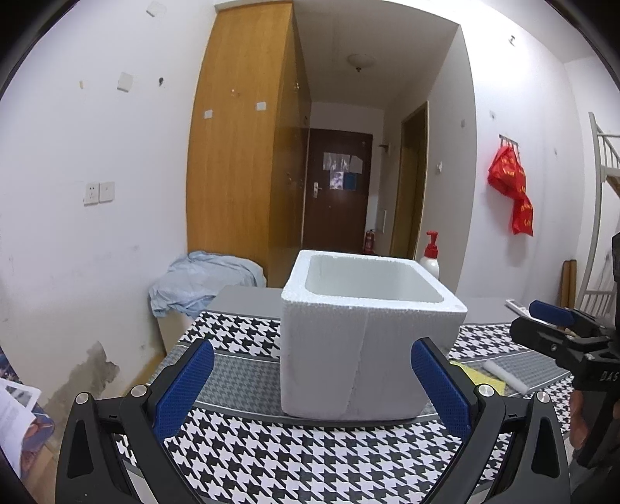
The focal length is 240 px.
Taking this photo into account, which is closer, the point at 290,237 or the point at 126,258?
the point at 126,258

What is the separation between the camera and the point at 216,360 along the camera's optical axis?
1.101 ft

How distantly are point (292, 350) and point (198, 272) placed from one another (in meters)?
1.224

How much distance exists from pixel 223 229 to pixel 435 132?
6.306ft

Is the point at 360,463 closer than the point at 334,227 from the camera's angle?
Yes

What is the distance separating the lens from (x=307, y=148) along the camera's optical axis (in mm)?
3413

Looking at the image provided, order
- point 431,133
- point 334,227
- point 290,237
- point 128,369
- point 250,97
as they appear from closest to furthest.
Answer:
point 128,369
point 250,97
point 431,133
point 290,237
point 334,227

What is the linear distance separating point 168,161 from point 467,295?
2.098 m

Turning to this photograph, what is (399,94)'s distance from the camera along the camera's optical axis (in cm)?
243.7

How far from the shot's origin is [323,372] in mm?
216

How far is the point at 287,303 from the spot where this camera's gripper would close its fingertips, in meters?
0.069

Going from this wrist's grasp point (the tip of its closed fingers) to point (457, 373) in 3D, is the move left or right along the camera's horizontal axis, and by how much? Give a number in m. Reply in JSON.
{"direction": "right", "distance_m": 0.058}

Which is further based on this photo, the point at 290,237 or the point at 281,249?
the point at 290,237

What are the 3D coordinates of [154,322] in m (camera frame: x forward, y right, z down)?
(1.136, -0.909, 0.305)

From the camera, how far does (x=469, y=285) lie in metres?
1.371

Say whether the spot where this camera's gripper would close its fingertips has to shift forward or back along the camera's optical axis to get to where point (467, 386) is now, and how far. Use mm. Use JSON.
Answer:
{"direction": "back", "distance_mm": 64}

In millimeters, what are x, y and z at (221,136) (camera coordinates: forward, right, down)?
(1259, -572, -843)

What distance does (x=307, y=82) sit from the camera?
2.442m

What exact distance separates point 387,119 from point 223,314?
387.2cm

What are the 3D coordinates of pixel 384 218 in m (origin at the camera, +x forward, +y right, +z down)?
(3.354, 1.068, -0.757)

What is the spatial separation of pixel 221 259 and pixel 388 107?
3434mm

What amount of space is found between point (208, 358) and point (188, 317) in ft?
3.690

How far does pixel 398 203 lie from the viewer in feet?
8.872

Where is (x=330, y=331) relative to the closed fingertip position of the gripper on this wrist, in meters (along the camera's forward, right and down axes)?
(0.070, 0.016, 0.019)

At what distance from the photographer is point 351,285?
0.354 meters

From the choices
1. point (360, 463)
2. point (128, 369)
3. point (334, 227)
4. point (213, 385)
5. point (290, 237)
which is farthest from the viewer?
point (334, 227)

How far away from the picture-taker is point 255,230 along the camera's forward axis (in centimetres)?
145.5
